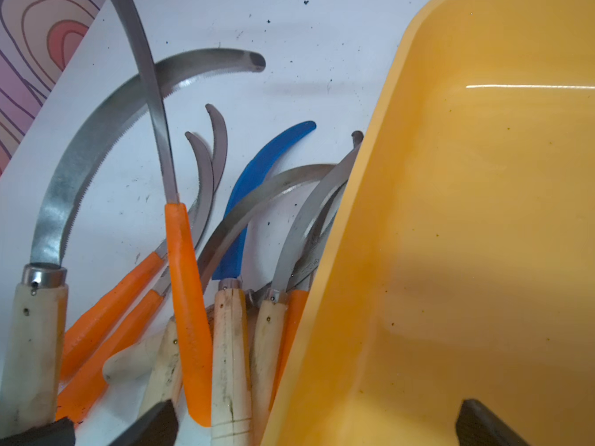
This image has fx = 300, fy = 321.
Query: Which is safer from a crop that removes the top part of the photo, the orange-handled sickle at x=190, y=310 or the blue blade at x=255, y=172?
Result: the orange-handled sickle
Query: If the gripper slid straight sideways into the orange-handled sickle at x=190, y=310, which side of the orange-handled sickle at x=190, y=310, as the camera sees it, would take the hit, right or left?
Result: right
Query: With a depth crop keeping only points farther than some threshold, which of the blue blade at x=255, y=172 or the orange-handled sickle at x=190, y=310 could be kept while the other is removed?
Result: the blue blade
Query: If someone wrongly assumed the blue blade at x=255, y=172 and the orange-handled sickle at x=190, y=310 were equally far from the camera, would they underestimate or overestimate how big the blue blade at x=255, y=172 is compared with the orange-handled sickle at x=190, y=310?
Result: underestimate
